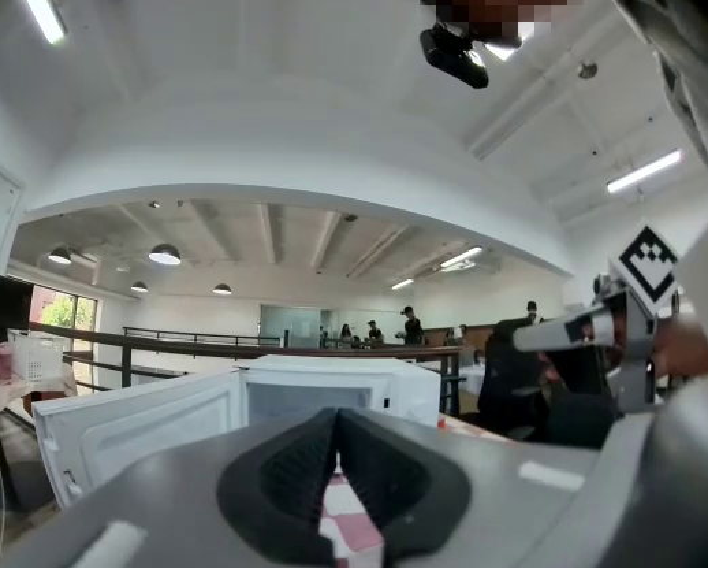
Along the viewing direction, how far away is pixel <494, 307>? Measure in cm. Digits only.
484

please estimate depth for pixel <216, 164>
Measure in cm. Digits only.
136

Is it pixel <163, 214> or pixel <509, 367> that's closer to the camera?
pixel <509, 367>

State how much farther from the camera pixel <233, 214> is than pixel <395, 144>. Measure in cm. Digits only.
219

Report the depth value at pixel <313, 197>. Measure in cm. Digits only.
161

